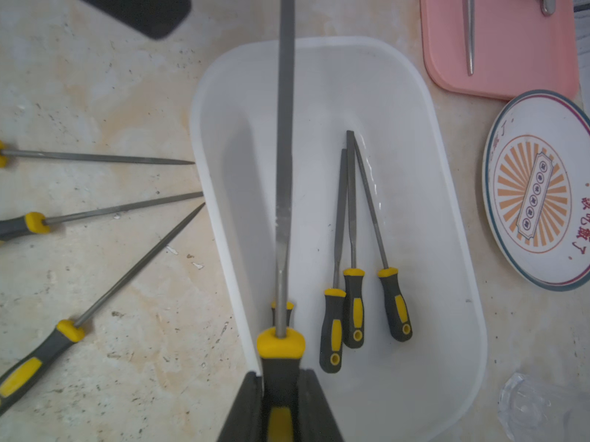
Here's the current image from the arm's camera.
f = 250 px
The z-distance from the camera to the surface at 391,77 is 19 cm.
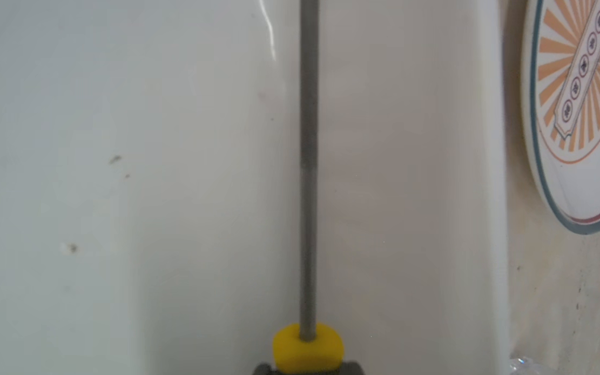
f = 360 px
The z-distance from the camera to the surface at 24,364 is 9 cm.
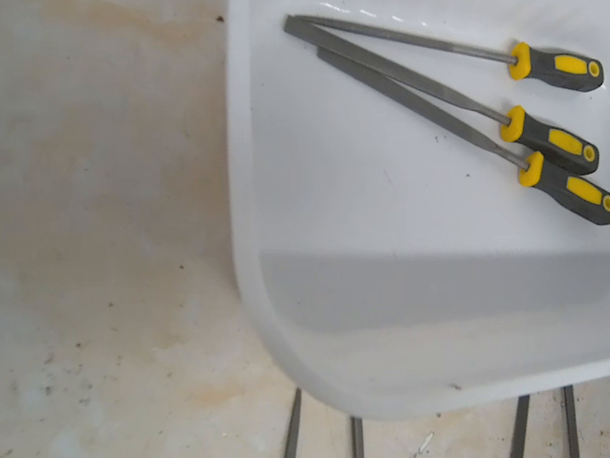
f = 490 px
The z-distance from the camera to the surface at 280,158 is 20 cm.
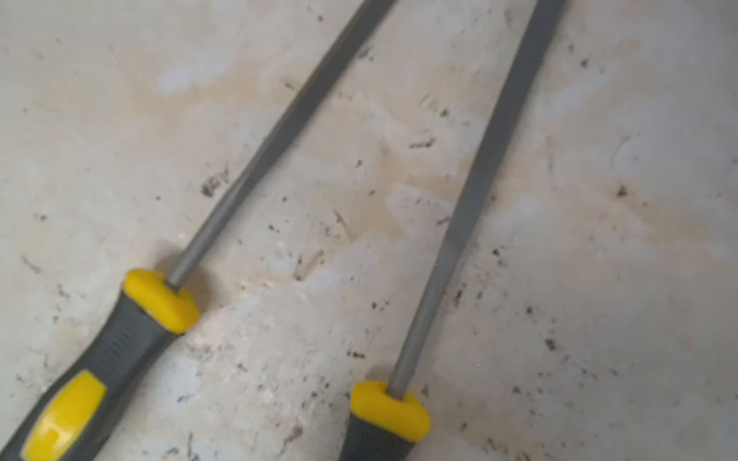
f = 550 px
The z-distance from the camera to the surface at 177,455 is 13 cm.
